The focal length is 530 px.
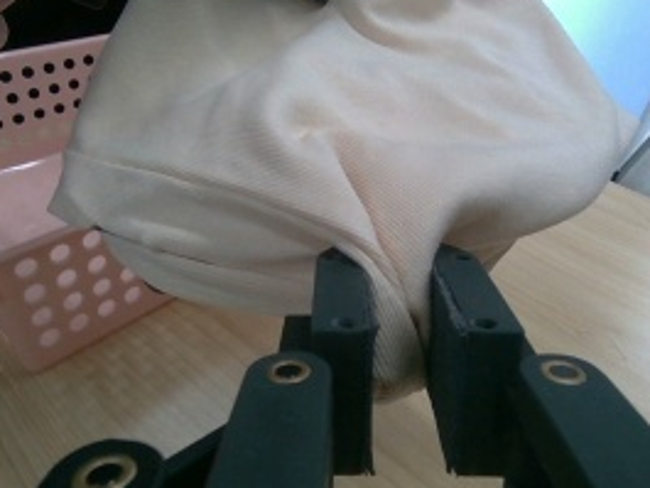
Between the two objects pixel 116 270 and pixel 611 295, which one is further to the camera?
pixel 611 295

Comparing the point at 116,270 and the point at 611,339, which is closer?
the point at 116,270

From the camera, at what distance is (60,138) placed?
0.421 meters

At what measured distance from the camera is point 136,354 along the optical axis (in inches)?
11.26

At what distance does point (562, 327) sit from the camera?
12.98 inches

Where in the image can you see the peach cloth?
(344,121)

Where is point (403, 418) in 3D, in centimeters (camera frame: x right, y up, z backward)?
(4.0, -8.9, -26.8)

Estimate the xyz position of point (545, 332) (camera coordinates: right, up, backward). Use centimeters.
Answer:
(13.8, -5.5, -32.4)

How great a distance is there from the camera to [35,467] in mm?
234

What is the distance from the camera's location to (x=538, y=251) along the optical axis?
390 mm

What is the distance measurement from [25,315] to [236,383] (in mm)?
104

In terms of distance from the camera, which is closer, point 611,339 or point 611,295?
point 611,339

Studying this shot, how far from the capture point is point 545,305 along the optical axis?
0.344 meters

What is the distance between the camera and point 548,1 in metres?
1.578

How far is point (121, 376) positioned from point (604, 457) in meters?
0.263

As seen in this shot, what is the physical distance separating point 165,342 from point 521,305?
22.2cm

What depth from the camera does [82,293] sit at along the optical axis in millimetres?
261

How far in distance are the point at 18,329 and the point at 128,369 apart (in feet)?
0.184
